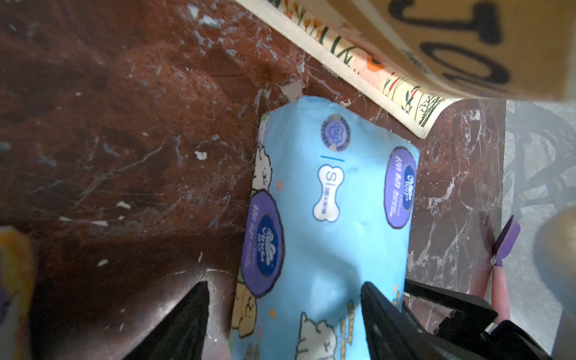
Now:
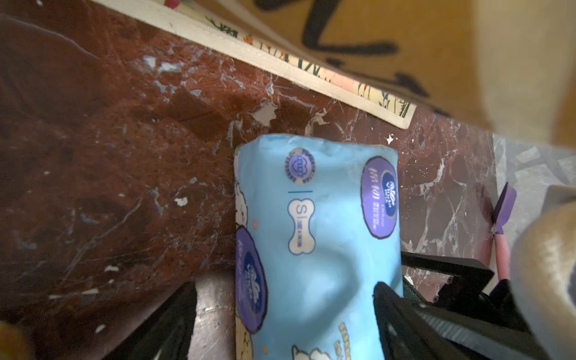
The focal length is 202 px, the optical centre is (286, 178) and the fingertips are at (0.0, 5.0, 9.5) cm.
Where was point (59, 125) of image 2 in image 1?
[97, 50]
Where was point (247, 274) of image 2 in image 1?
[262, 237]
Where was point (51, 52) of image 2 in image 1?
out of view
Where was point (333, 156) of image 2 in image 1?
[367, 132]
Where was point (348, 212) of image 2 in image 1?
[372, 192]
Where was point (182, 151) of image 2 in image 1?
[209, 106]
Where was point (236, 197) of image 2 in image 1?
[257, 162]
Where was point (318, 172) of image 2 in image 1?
[352, 143]
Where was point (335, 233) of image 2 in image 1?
[358, 209]
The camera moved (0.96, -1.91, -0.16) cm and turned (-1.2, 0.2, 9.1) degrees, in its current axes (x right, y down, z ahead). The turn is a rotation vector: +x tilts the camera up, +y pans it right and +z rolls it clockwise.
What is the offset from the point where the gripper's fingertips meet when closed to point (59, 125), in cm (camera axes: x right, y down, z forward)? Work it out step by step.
Same point in image 1: (97, 50)
Lens distortion: small, but non-square pixels can throw off triangulation
Depth by eye ≈ 9.0 cm
Right of the camera ≈ -10.2 cm
Down from the camera ≈ -2.2 cm
Offset = (right, down, depth) − fingertips = (-10.2, -2.2, 9.0) − (0.0, 5.0, 9.5) = (-10.2, -7.2, -0.5) cm
Is that point where the fingertips would close? no
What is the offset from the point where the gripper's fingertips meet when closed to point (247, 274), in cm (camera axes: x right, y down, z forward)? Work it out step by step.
Same point in image 1: (262, 237)
Lens distortion: small
With the camera's turn undone = (262, 237) rotated by (1.2, -0.2, -9.1) degrees = (271, 236)
Parallax in y = 236 − 274 = -38 px
Pixels from centre = 236 − 178 = 58 px
Depth = (focal length × move down − pixels from centre × move ahead) / parallax = (202 × (-1.91) − 58 × (-0.16)) / (-38) = (-385.82 − (-9.28)) / (-38) = -376.54 / (-38) = 9.9 cm
Right of the camera ≈ -1.9 cm
Down from the camera ≈ 4.4 cm
Offset = (right, down, depth) − fingertips = (-1.9, 4.4, 9.9) − (0.0, 5.0, 9.5) = (-1.9, -0.6, 0.4) cm
Is that point where the fingertips would close? maybe
